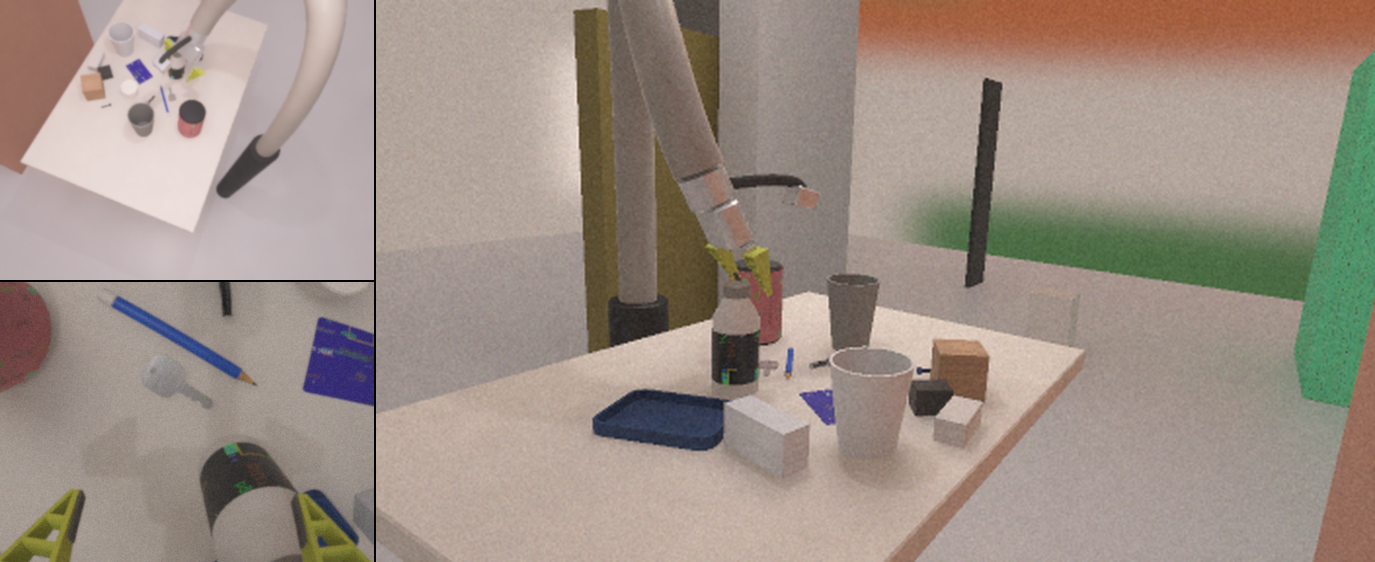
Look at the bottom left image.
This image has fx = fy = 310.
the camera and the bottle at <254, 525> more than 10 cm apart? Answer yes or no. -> yes
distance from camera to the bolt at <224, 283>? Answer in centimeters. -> 17.4 cm
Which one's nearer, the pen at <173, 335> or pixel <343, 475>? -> the pen at <173, 335>
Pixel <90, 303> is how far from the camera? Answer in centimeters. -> 18.1 cm
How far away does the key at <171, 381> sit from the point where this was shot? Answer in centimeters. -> 19.7 cm
